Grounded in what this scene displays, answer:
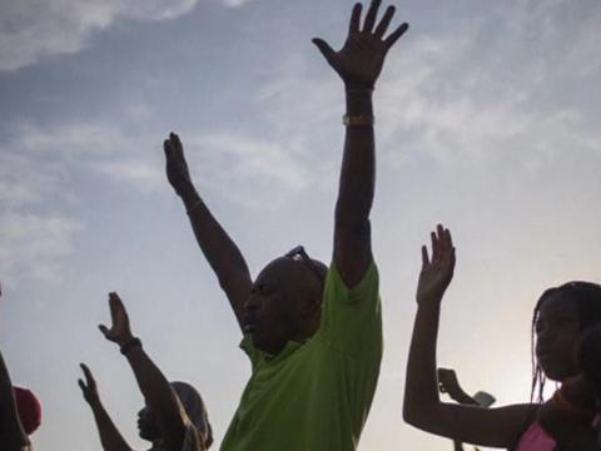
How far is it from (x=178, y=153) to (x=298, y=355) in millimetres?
2507

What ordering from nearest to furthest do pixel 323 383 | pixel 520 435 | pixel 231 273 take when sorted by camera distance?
pixel 323 383 → pixel 520 435 → pixel 231 273

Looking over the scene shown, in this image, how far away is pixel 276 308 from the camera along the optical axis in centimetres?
371

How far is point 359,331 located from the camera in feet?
10.6

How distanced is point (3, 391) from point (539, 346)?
381cm

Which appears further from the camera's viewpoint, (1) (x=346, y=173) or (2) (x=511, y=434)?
(2) (x=511, y=434)

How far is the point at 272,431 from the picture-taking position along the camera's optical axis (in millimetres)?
3300

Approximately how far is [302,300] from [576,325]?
1.27 m

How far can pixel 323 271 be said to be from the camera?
12.7 ft

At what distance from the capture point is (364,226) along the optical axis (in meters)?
3.23

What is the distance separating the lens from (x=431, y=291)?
4.34 m

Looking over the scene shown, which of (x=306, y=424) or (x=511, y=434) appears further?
(x=511, y=434)

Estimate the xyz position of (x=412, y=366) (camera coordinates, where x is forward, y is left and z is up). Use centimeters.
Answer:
(429, -61, -76)

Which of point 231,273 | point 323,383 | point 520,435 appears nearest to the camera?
point 323,383

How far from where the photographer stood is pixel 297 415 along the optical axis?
10.8 ft

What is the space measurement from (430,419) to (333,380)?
1.29m

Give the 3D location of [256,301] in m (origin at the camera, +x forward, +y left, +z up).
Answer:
(3.76, 0.21, -0.36)

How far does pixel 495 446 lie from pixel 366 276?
1.48 meters

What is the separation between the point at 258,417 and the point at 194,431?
7.22ft

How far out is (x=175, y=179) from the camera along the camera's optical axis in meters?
5.38

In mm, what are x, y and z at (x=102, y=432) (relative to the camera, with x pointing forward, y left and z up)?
(7690, 1894, -1980)

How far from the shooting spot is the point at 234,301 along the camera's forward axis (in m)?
4.54

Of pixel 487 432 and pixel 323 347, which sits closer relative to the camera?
pixel 323 347
